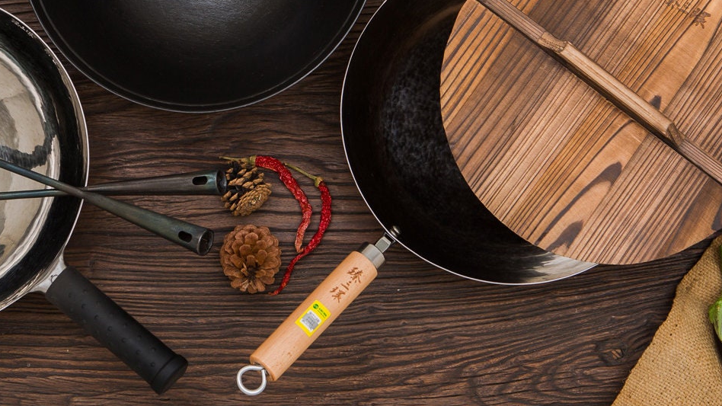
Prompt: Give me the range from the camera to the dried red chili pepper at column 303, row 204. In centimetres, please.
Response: 77.9 centimetres

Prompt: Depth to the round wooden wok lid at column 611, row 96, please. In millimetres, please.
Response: 616 millimetres

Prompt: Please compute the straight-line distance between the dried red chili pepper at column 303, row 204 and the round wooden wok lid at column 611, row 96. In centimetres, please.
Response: 30.2 centimetres

